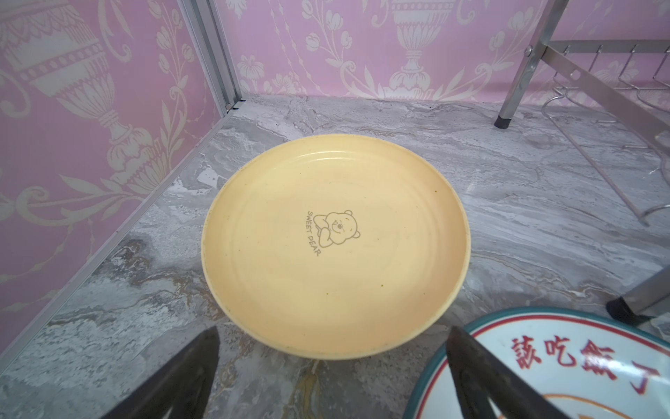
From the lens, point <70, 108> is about 8.9 inches away.
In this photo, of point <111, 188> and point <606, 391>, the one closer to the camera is point <606, 391>.
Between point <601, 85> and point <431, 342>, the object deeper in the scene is point <601, 85>.
